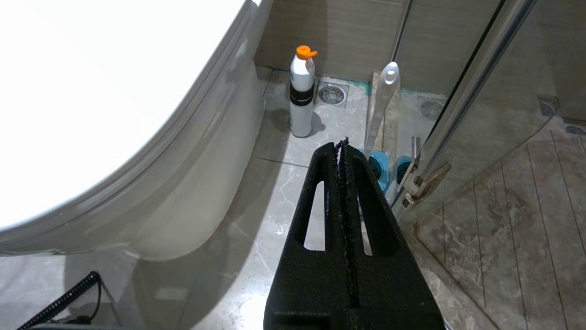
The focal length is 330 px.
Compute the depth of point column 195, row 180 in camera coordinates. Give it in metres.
0.633 metres
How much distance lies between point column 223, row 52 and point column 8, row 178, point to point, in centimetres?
29.7 centimetres
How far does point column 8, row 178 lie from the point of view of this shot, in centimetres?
35.1 centimetres
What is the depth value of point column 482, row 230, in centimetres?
74.4 centimetres
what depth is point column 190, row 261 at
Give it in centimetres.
72.3 centimetres
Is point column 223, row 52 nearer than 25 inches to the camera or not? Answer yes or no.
yes
